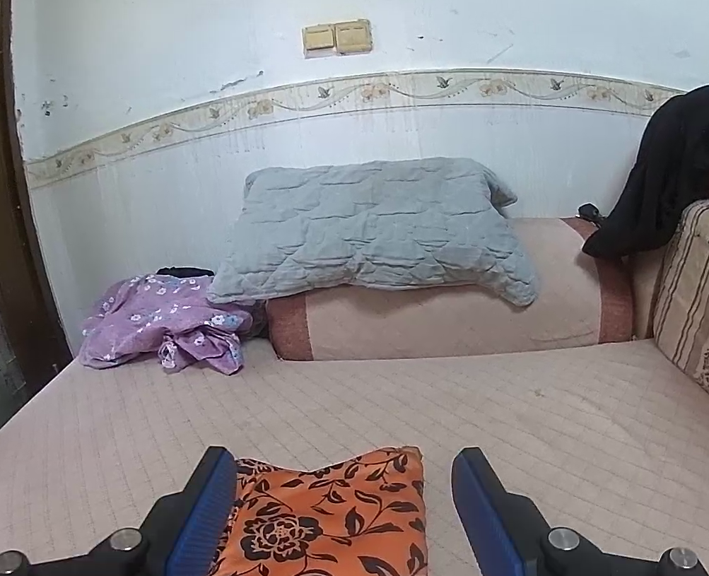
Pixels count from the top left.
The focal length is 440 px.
Depth-wise, the point at (366, 141) exceeds the point at (378, 386) by 310 millimeters.
Depth comparison of the point at (563, 345) and the pink quilted mattress at (579, 439): the farther is the point at (563, 345).
The scene depth at the point at (505, 134) is 1021 millimeters.
The z-distance from the camera to the point at (600, 514) is 407 millimeters.
The distance between the lens and the point at (362, 279) is 821 millimeters.
The point at (475, 73) is at a depth of 980 millimeters.
The direct distance between the pink quilted mattress at (579, 439) and the point at (366, 141) works out to 841 millimeters.
